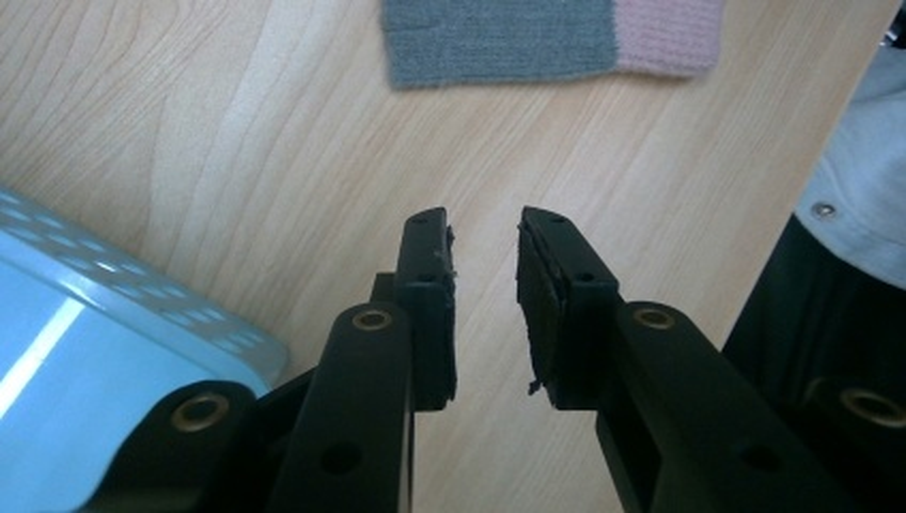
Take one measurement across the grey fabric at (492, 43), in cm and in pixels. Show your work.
Actual size: about 9.7 cm
Opposite edges: (387, 43), (614, 43)
Size in pixels = 614 - 387 = 227 px
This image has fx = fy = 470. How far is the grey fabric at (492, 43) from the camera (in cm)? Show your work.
Depth = focal length * actual size / size in pixels = 470 * 9.7 / 227 = 20.1 cm
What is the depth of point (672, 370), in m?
0.064
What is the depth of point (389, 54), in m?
0.193
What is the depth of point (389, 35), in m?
0.193
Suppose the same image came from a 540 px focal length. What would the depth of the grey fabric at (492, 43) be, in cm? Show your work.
Depth = focal length * actual size / size in pixels = 540 * 9.7 / 227 = 23.1 cm
